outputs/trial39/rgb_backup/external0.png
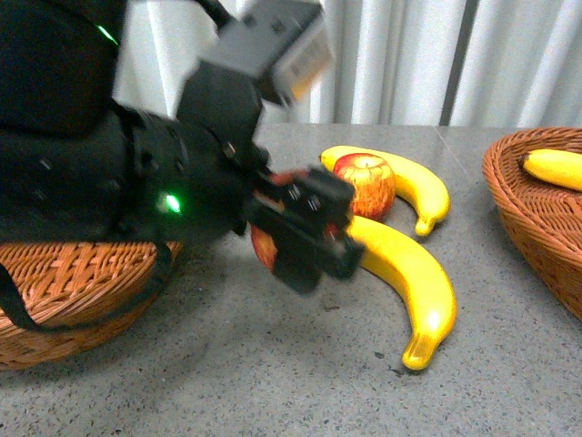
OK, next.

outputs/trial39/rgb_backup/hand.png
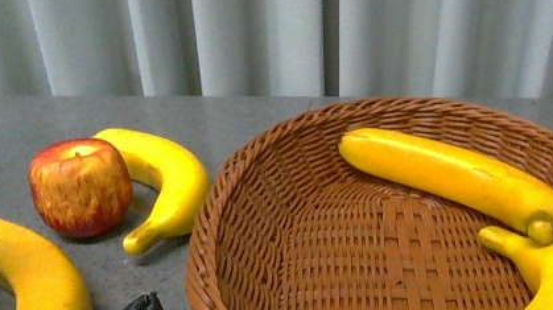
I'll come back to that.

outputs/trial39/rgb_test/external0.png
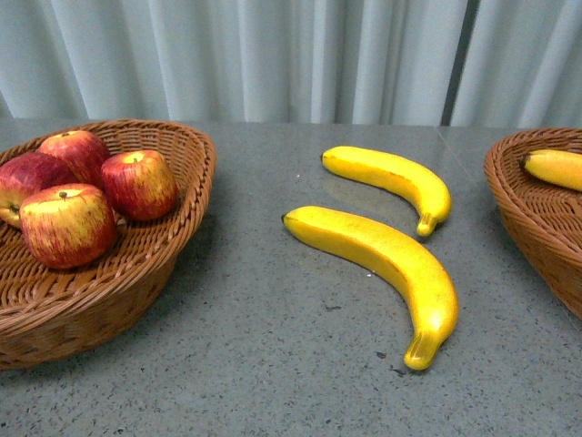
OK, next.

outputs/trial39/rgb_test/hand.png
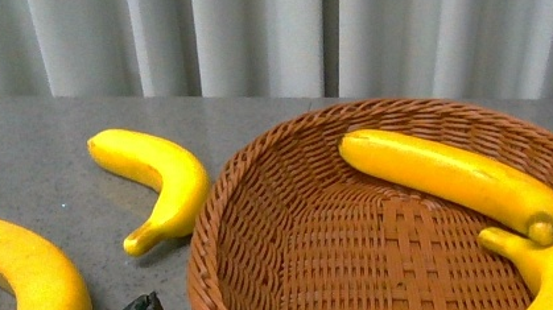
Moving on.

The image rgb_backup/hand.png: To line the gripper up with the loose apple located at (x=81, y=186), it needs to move 175 mm to the left.
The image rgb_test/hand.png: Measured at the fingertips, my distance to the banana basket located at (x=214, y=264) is 174 mm.
